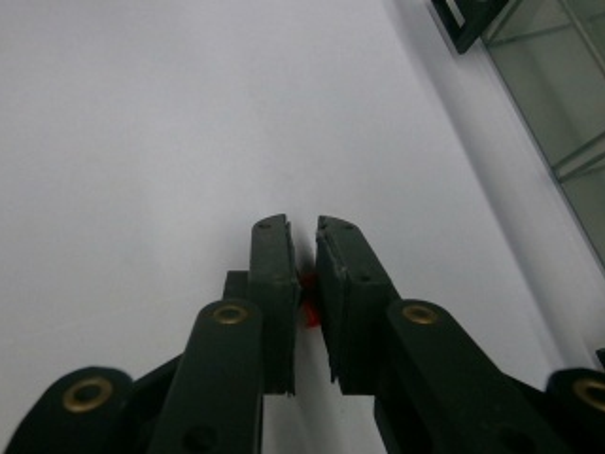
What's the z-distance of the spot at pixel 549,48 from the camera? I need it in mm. 122
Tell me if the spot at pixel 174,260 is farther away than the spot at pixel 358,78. no
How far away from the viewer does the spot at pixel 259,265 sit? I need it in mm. 76
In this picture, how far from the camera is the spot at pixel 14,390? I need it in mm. 101
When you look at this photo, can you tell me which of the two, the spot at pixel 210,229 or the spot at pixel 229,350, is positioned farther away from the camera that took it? spot at pixel 210,229
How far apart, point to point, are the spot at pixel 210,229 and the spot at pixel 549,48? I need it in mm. 109
